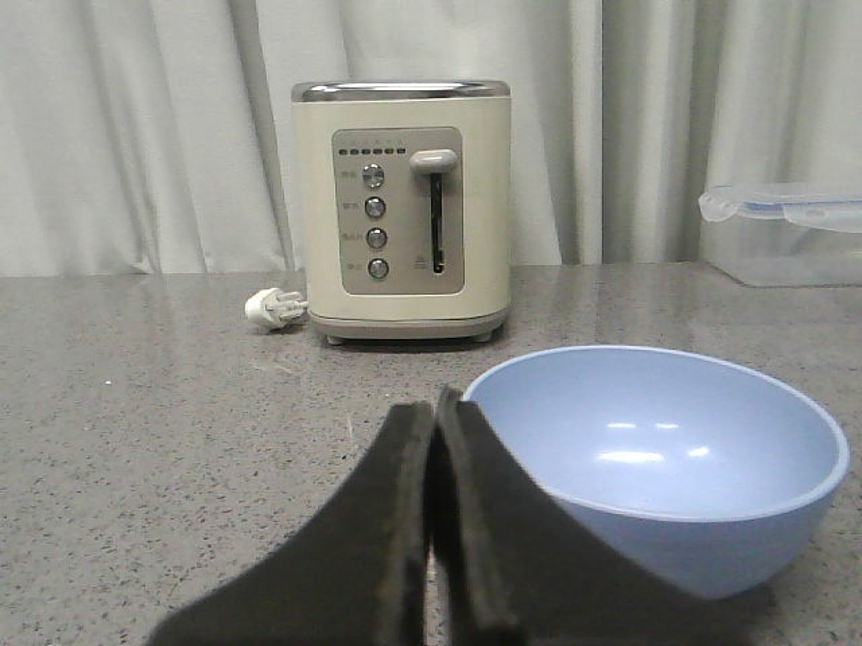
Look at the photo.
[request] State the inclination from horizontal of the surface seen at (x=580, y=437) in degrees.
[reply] 53
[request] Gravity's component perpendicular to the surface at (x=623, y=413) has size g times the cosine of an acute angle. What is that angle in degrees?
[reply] 61
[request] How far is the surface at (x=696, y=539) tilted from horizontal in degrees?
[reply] 78
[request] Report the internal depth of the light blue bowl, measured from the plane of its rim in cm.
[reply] 5.2
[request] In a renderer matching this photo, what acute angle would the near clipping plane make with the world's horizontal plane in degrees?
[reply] 71
